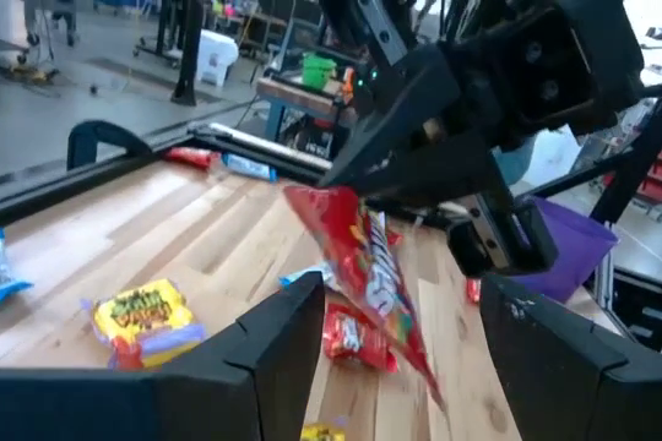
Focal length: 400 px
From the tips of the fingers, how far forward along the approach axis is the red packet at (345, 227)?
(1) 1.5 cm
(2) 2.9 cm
(2) 2.9 cm
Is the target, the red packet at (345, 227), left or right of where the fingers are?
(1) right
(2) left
(2) left
